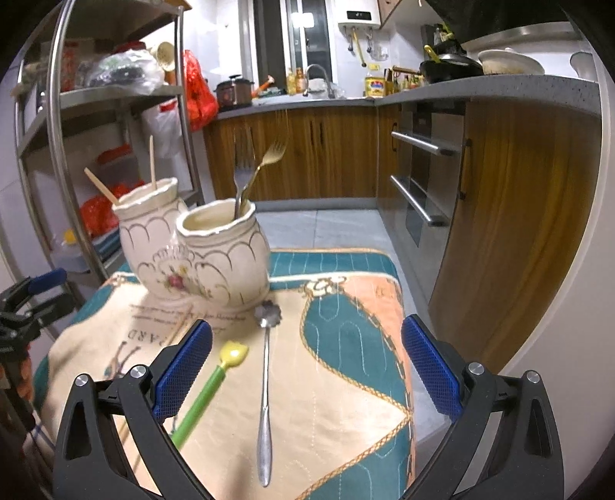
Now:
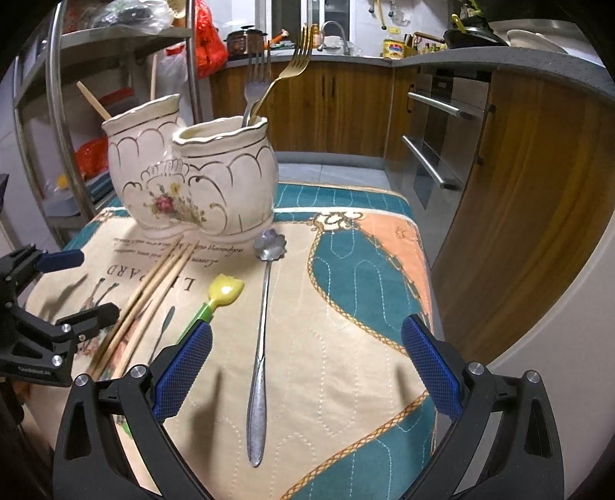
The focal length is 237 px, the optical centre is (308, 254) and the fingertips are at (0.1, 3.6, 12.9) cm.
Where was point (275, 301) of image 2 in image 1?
[274, 362]
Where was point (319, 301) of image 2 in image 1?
[310, 360]
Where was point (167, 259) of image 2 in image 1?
[182, 327]
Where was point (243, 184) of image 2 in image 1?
[241, 268]
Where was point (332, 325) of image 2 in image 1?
[320, 379]
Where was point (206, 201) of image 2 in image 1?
[211, 282]
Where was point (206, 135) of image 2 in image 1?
[205, 222]
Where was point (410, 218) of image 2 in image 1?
[391, 274]
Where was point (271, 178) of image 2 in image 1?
[264, 255]
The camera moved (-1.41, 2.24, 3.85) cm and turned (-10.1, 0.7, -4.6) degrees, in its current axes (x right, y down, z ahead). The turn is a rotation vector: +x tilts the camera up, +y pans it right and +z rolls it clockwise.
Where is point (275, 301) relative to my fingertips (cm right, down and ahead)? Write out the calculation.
Same point in image 1: (274, 362)
Lens distortion: too large to triangulate
Estimated depth ≈ 15.9 cm
Right of the camera = (x - centre x) × depth / focal length = (275 - 308) × 15.9 / 237 = -2.2 cm
Down from the camera = (y - centre y) × depth / focal length = (301 - 254) × 15.9 / 237 = 3.2 cm
From the fingertips = (right, down, depth) - fingertips = (-2.2, 3.2, 15.9) - (0.1, 3.6, 12.9) = (-2.3, -0.4, 3.0) cm
Is that point where the fingertips would close? no
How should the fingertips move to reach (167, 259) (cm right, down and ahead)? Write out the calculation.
Same point in image 1: (182, 327)
Lens distortion: too large to triangulate
Estimated depth ≈ 18.9 cm
Right of the camera ≈ -12.8 cm
Down from the camera ≈ 0.5 cm
From the fingertips = (right, down, depth) - fingertips = (-12.8, 0.5, 18.9) - (0.1, 3.6, 12.9) = (-12.9, -3.1, 6.0) cm
Is that point where the fingertips would close? no
